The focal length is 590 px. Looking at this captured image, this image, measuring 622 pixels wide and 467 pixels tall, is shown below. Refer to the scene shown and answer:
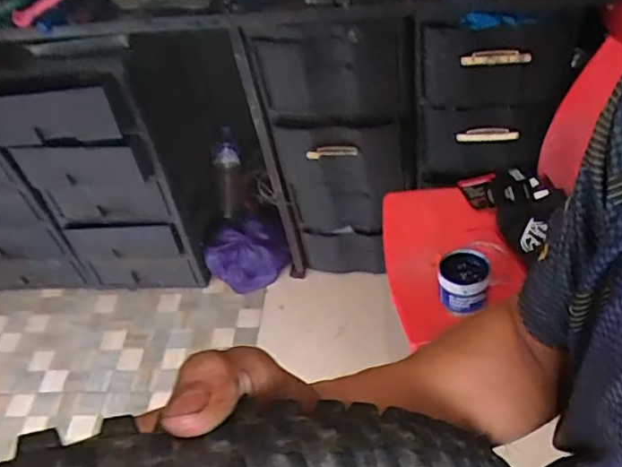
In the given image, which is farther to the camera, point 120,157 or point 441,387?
point 120,157

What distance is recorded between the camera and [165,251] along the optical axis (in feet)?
5.743

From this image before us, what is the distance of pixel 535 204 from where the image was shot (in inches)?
50.64

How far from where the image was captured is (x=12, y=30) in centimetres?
130.6

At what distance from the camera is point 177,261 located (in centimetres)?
176.7

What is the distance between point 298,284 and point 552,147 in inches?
33.35

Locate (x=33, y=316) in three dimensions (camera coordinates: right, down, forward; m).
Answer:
(-0.837, 0.255, 1.883)

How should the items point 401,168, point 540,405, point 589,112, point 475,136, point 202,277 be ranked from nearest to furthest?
point 540,405
point 589,112
point 475,136
point 401,168
point 202,277

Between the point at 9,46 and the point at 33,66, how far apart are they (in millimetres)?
77

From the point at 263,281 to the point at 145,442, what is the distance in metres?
1.609

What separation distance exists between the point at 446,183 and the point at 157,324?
0.936m

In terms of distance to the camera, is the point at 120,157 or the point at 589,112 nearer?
the point at 589,112

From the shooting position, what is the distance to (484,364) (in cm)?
37.9

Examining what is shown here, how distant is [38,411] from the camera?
167.0cm

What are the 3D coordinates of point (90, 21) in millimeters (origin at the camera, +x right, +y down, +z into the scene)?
(-446, -432, 1260)

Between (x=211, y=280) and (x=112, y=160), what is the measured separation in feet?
1.651

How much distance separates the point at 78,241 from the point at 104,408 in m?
0.474

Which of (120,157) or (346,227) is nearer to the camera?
(120,157)

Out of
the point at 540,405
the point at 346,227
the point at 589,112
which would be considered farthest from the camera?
the point at 346,227

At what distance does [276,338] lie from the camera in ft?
5.510

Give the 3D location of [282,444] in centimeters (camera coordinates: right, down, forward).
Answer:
(-1.1, 8.1, 22.7)

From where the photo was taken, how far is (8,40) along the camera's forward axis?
1330 millimetres

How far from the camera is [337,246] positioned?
1.680 m
